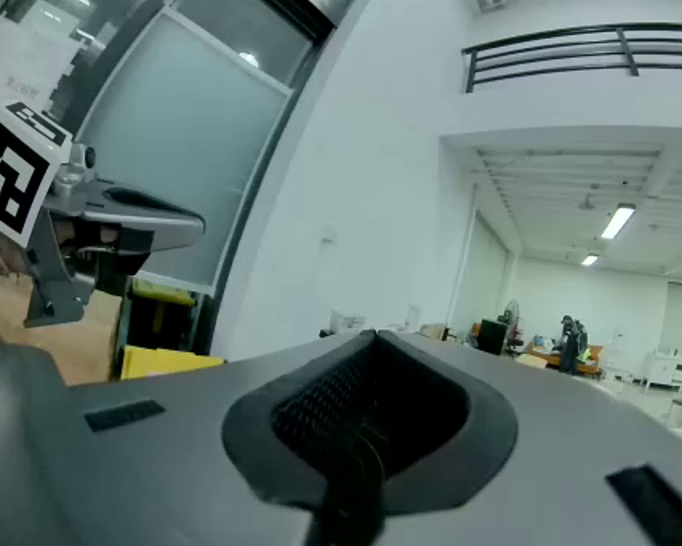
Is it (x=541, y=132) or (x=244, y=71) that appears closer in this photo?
(x=244, y=71)

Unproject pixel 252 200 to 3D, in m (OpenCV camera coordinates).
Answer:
(-0.472, -0.359, 1.201)

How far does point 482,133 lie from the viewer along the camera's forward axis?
58.98 inches

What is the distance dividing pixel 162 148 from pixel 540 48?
3.126 meters

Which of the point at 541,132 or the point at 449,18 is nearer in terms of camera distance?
the point at 541,132

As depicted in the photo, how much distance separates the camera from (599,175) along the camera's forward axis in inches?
57.20

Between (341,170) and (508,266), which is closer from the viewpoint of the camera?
(341,170)

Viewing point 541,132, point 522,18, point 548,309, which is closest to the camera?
point 541,132

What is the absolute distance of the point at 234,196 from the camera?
119.2 centimetres

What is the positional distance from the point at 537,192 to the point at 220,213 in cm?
340.5

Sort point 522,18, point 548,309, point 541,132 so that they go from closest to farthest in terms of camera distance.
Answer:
1. point 541,132
2. point 522,18
3. point 548,309

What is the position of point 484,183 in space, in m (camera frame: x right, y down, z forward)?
(1.730, -1.033, 2.438)

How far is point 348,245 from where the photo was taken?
4.527 feet

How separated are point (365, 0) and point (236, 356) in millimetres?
2191

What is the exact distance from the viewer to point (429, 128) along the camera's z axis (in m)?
1.602

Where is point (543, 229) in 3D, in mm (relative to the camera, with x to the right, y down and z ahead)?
(3543, -598, 3312)

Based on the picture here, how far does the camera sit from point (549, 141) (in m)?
1.199

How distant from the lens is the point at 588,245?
3.026 metres

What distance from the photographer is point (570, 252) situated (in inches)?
142.32

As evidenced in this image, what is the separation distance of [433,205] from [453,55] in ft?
5.226

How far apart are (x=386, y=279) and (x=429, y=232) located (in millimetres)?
638

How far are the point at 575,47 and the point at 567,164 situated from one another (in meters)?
1.180

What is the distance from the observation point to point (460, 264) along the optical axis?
8.553ft
